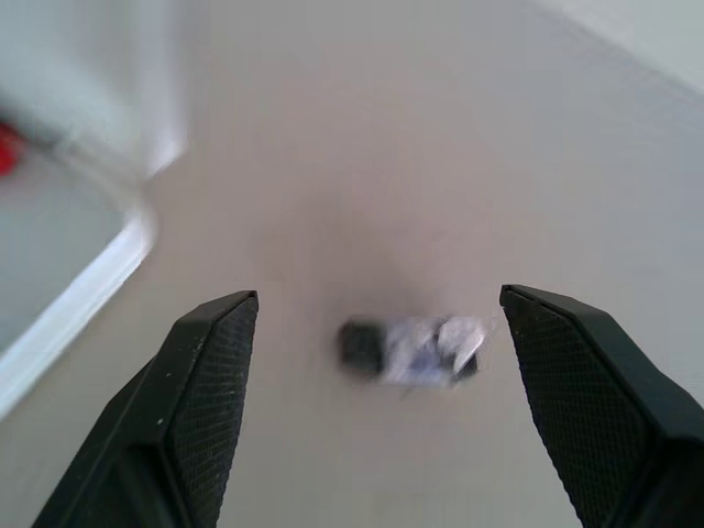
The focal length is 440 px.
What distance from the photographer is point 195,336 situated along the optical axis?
0.07 m

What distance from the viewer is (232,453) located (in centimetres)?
8.1

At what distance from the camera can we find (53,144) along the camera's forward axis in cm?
14.6

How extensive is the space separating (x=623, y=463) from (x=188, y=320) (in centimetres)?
7.1

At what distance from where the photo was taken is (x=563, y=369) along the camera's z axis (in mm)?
74

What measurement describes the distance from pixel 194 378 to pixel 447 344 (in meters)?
0.09

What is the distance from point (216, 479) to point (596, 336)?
0.07 meters

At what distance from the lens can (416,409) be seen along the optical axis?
0.435 feet

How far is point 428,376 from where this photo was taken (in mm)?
136

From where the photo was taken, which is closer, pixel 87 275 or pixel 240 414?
pixel 240 414

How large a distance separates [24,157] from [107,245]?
0.04m

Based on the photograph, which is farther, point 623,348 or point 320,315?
point 320,315

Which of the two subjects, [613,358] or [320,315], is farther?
[320,315]

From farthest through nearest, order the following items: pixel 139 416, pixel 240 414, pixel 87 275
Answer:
pixel 87 275
pixel 240 414
pixel 139 416

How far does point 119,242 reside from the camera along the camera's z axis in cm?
13.7

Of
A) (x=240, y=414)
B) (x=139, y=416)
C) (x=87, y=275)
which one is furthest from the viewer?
(x=87, y=275)

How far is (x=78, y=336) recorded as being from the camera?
12.8 centimetres

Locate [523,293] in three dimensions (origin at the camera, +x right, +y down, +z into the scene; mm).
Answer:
(38, 7, 93)

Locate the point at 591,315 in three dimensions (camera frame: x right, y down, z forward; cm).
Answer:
(4.2, 0.9, 7.4)

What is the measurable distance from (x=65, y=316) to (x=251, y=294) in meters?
0.06

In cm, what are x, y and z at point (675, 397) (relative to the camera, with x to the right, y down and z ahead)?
(4.5, 1.9, 5.9)

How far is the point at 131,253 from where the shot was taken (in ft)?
0.45
